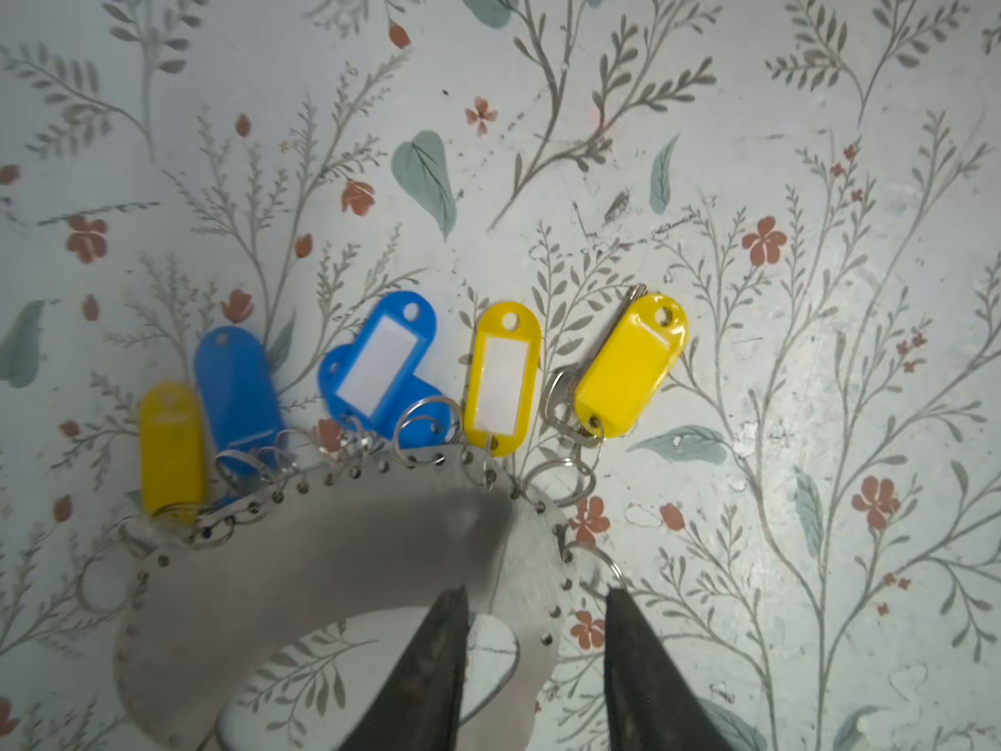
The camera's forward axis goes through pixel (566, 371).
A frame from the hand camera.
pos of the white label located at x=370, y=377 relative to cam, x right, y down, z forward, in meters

(-0.056, 0.002, 0.145)

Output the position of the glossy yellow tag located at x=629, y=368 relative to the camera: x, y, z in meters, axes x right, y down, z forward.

(0.031, -0.001, 0.138)

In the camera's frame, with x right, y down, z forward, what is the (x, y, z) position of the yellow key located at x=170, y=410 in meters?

(-0.128, 0.013, 0.149)

